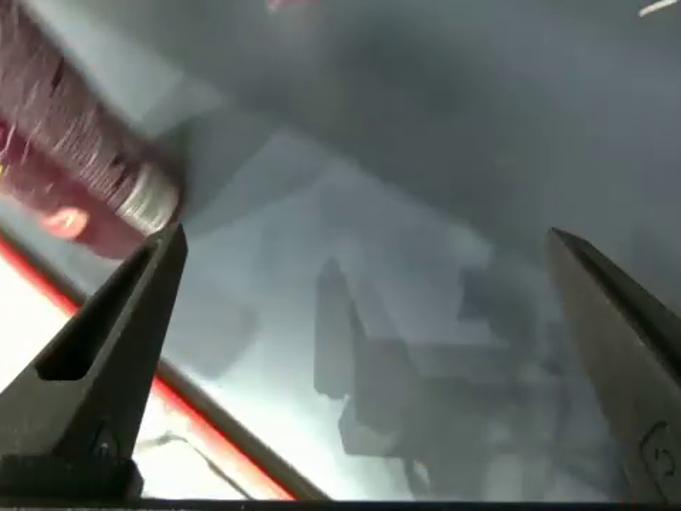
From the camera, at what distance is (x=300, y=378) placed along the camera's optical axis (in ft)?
0.731

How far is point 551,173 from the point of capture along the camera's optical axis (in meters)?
0.245

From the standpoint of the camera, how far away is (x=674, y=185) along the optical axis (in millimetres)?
235

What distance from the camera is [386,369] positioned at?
21.9cm

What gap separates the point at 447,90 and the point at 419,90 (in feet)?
0.054

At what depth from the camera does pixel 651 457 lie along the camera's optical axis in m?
0.081

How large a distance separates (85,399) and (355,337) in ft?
0.535

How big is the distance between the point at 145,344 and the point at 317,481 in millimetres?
142

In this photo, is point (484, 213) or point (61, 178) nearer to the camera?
point (61, 178)

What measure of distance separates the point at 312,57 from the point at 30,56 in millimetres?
172

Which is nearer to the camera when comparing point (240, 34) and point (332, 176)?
point (332, 176)

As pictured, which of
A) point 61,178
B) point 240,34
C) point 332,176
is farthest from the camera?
point 240,34

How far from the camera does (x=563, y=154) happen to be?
24.9cm

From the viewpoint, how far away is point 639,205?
233 millimetres

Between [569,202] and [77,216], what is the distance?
0.780 feet

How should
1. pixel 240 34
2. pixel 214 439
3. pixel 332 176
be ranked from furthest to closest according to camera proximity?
1. pixel 240 34
2. pixel 332 176
3. pixel 214 439

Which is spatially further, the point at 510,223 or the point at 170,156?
the point at 170,156

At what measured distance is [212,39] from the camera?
0.306 metres

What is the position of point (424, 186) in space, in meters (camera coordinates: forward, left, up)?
(0.251, -0.045, 0.037)

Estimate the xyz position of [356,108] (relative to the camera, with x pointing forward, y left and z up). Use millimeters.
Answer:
(274, -10, 87)

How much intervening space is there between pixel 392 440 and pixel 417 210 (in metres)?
0.115

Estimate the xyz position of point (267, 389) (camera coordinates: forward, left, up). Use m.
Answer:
(0.223, 0.035, -0.065)

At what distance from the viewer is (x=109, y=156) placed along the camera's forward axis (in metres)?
0.200
